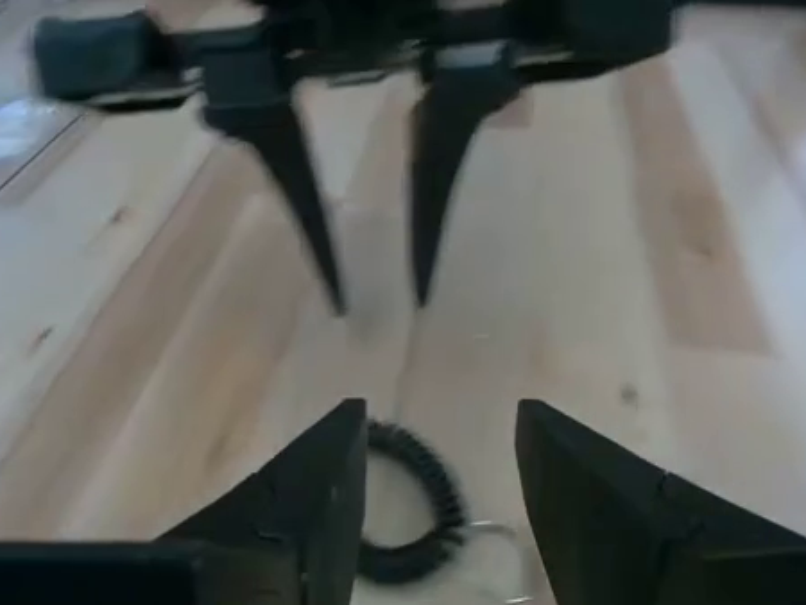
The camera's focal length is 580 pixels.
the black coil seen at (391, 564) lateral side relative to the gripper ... Left.
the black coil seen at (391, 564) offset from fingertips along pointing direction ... 34 mm.
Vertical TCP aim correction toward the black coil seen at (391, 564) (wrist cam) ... Down.
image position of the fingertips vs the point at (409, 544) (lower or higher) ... Higher.
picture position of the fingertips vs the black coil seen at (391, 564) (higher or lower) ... Higher.
